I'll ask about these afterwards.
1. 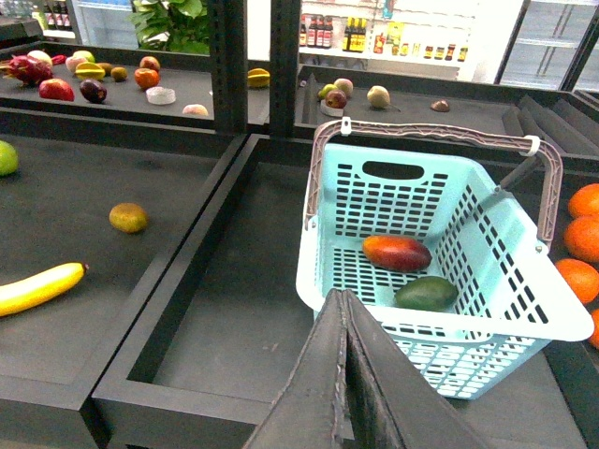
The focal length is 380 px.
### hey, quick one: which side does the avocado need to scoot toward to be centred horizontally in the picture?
left

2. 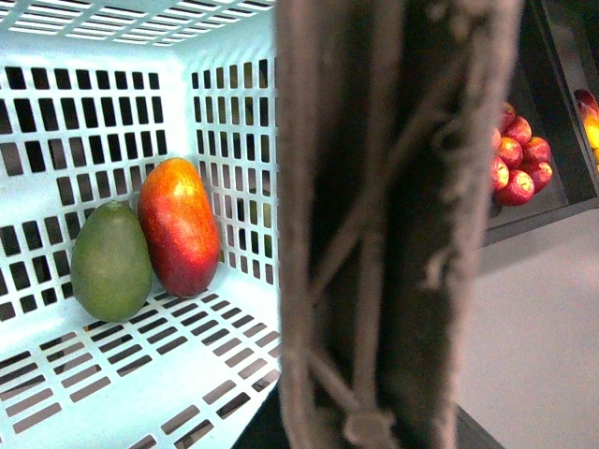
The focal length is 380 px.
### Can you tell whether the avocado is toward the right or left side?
left

